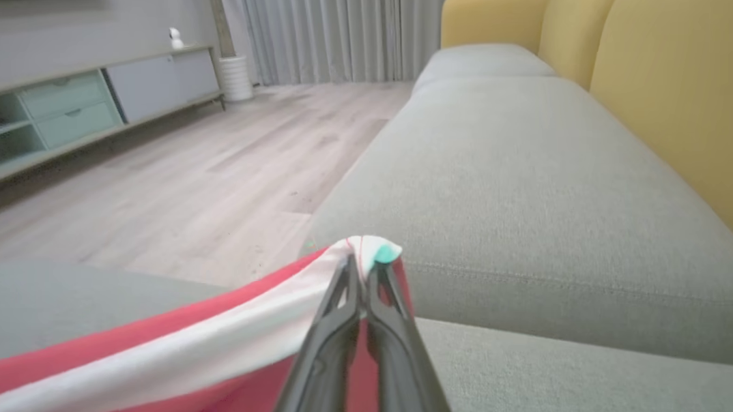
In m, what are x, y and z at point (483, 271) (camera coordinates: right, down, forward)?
(0.131, 0.073, 0.373)

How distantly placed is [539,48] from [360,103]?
1.230 m

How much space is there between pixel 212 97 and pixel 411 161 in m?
2.566

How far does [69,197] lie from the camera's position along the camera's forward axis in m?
1.512

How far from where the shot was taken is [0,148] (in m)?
1.558

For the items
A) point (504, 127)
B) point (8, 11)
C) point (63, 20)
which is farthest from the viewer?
point (63, 20)

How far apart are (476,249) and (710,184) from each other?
40.8 centimetres

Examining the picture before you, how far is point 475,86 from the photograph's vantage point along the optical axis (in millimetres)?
1049

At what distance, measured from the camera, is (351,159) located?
1.626m

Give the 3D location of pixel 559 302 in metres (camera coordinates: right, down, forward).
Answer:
(0.203, 0.101, 0.346)

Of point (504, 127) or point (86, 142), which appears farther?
point (86, 142)

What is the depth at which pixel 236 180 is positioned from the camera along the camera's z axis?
1530mm

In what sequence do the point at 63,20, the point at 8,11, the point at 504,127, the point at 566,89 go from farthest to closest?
the point at 63,20 > the point at 8,11 > the point at 566,89 > the point at 504,127

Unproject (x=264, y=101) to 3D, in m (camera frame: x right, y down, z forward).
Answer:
(-0.895, -0.912, 3.020)

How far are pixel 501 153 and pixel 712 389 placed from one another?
1.364ft

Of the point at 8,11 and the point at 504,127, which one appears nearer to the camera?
the point at 504,127

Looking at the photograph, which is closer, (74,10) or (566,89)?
(566,89)

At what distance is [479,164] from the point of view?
54.1 cm

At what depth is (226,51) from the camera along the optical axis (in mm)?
3038

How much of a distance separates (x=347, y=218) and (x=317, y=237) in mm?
48

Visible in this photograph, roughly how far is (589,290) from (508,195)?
15.7cm

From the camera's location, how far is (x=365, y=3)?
3.159m

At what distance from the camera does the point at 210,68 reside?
263.3 centimetres
